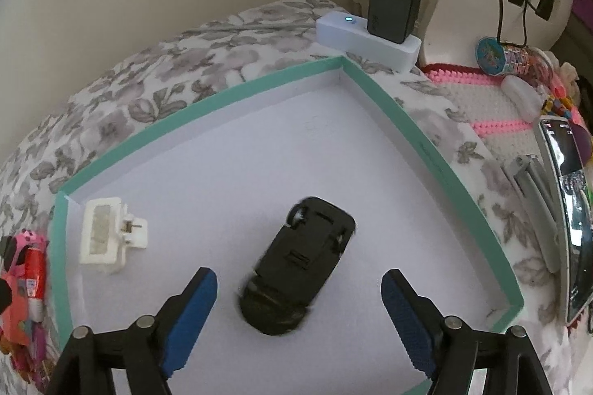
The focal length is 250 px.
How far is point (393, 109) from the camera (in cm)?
16.0
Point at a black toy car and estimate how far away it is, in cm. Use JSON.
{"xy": [304, 252], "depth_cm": 12.0}
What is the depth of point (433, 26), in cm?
19.4
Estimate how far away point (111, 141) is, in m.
0.209
